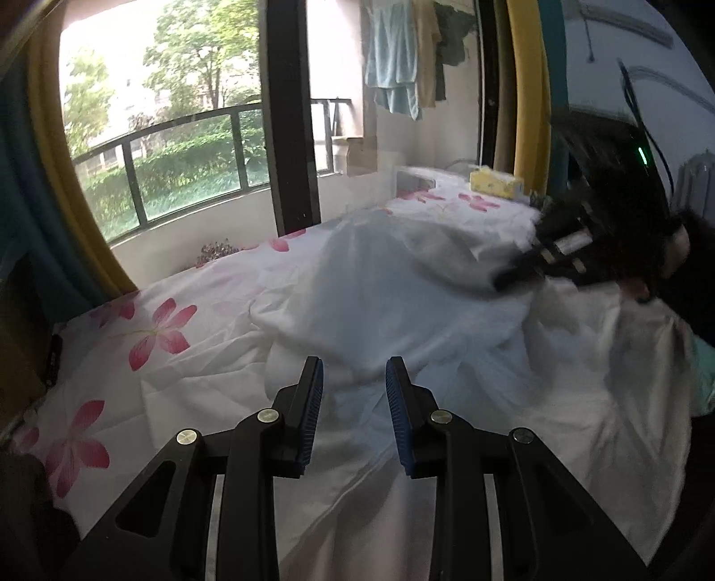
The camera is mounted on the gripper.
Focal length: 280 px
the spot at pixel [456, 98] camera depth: 132 centimetres
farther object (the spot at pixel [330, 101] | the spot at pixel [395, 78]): the spot at pixel [330, 101]
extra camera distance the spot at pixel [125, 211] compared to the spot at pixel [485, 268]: 102 centimetres
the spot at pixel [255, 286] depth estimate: 31 centimetres
